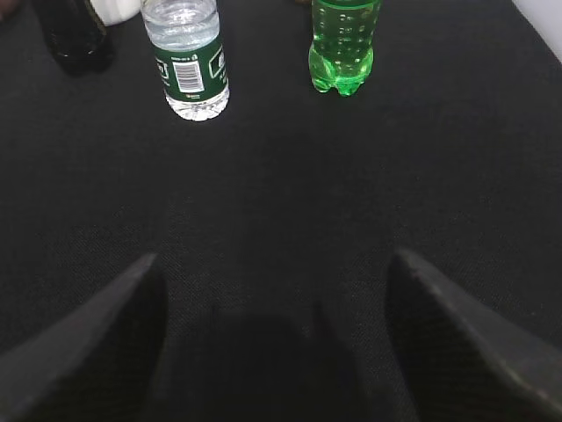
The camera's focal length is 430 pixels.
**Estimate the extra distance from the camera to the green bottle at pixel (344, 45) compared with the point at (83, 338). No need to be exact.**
The camera's distance to the green bottle at pixel (344, 45) is greater than its distance to the point at (83, 338) by 29 cm.

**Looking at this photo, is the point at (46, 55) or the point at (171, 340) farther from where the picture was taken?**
Depth comparison of the point at (46, 55) and the point at (171, 340): the farther is the point at (46, 55).

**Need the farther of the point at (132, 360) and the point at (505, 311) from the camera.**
Of the point at (132, 360) and the point at (505, 311), the one with the larger depth is the point at (505, 311).

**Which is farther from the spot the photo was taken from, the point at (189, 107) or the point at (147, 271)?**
Comparing how far the point at (189, 107) and the point at (147, 271) are from the camera, the farther is the point at (189, 107).

